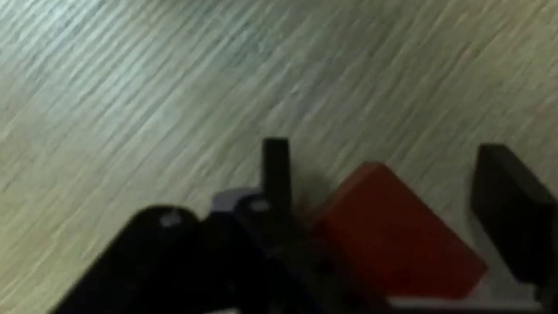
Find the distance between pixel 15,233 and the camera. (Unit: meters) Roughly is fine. 0.19 meters
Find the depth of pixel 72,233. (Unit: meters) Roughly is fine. 0.19 meters
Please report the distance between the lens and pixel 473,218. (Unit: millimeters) 192 millimeters
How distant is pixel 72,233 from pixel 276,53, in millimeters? 92 millimeters
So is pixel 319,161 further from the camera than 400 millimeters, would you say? no
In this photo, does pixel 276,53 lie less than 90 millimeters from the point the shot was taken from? no
